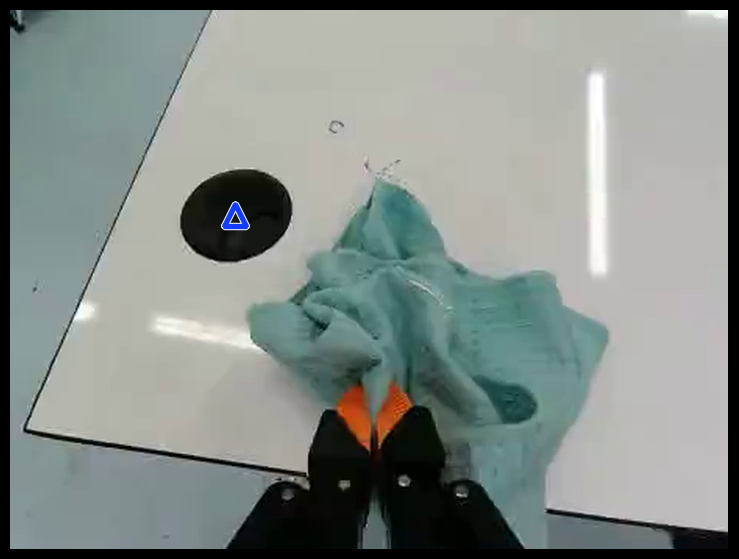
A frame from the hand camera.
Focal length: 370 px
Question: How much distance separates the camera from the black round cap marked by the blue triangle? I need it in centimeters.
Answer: Approximately 29.9cm.

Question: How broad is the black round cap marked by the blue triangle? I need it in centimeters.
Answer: That'd be about 8.9cm.

